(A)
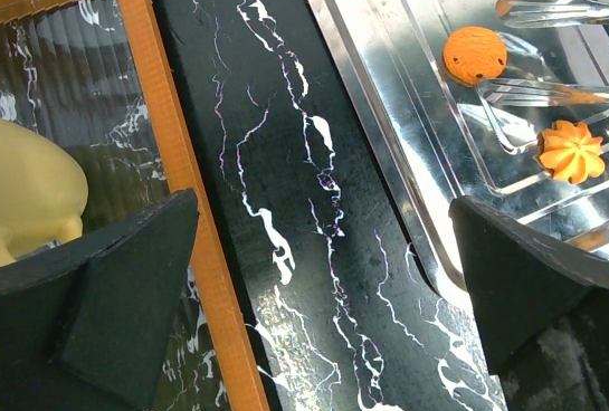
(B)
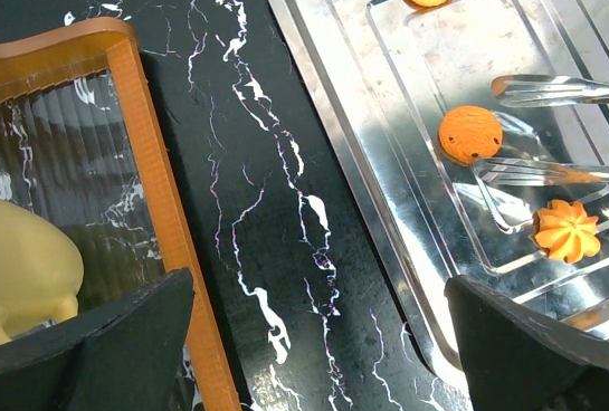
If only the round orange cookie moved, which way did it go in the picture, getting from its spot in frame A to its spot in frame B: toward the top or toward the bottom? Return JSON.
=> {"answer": "toward the bottom"}
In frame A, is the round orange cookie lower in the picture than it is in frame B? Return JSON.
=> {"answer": "no"}
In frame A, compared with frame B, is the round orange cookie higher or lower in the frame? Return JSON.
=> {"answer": "higher"}
